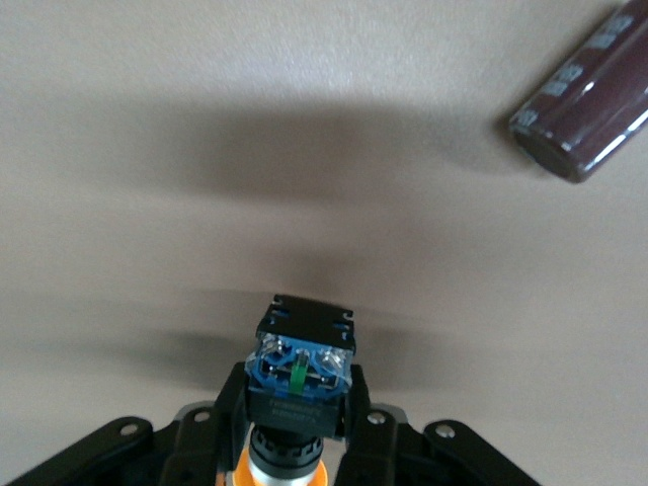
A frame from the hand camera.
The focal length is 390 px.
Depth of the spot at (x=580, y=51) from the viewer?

Approximately 0.115 meters.

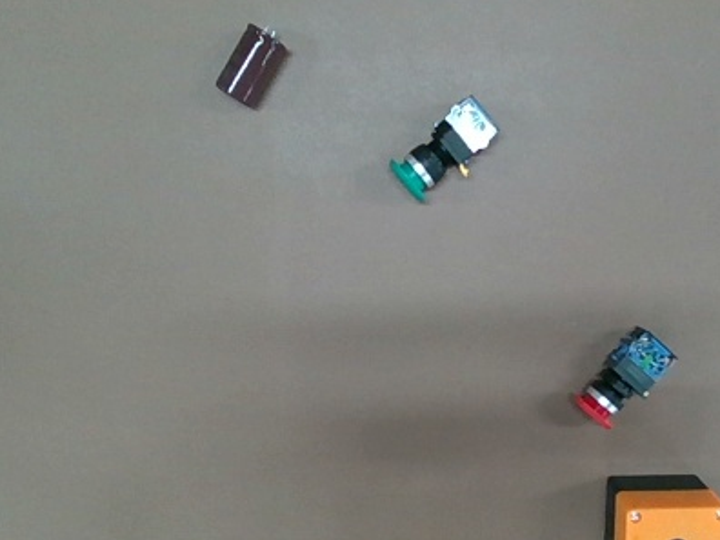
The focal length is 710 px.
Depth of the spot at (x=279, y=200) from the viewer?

Approximately 0.553 meters.

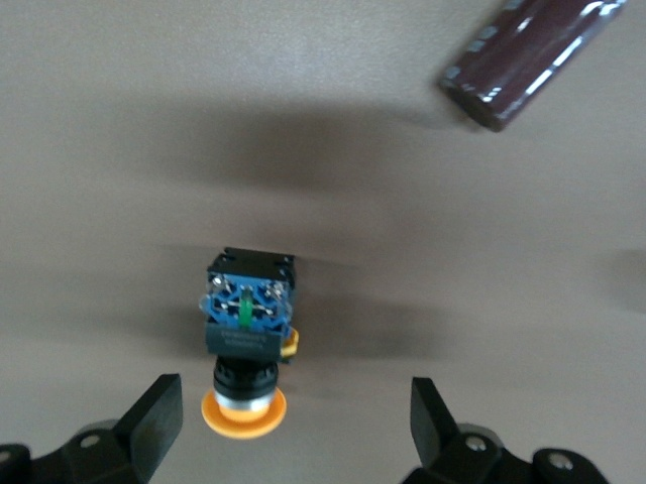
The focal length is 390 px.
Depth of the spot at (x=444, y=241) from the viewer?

Approximately 0.174 meters.

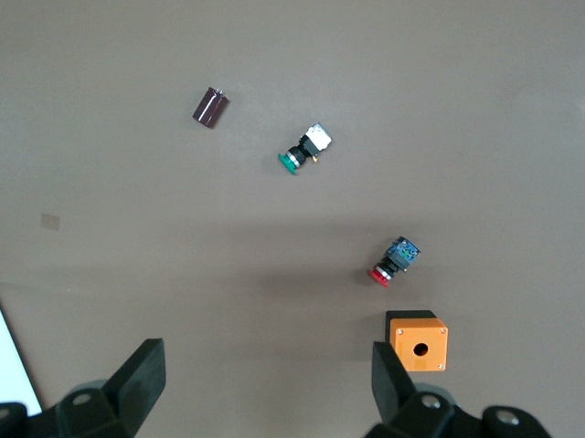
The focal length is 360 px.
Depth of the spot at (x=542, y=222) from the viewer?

Approximately 0.554 meters.

